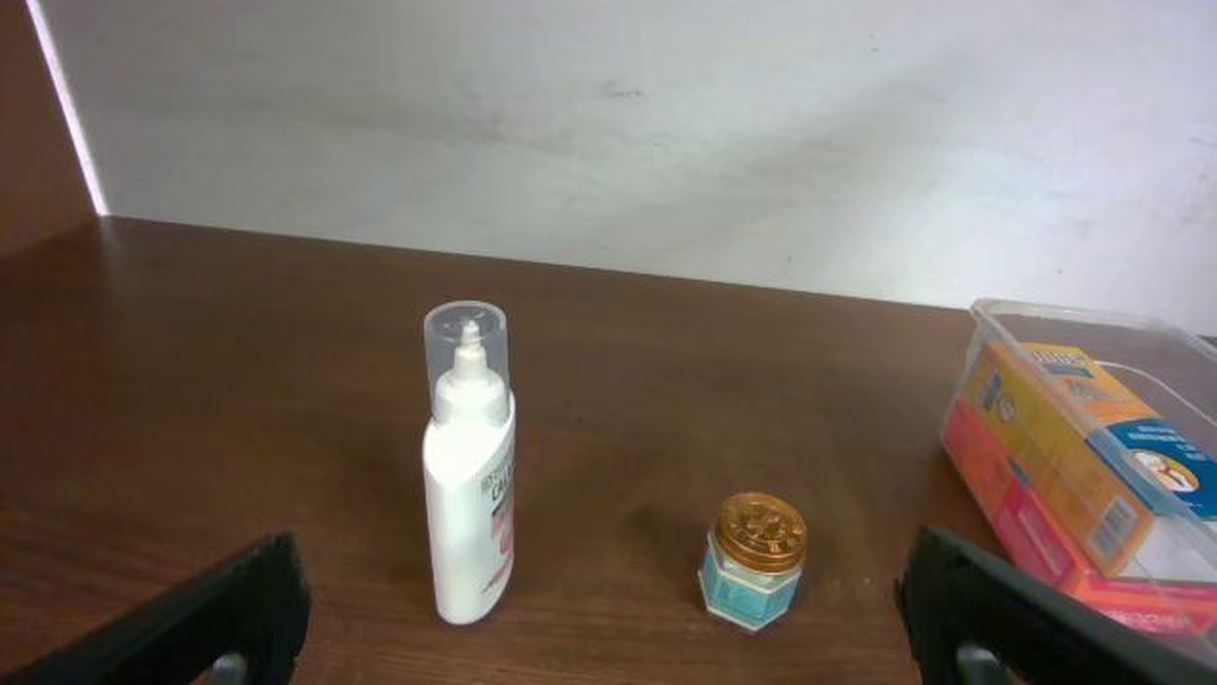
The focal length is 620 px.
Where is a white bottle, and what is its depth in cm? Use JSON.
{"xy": [470, 429], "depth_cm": 22.6}
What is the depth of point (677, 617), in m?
0.284
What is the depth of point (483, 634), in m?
0.268
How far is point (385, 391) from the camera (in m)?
0.416
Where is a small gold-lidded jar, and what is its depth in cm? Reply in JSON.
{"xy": [750, 573], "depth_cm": 26.4}
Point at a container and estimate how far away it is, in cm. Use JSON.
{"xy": [1079, 429], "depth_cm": 29.6}
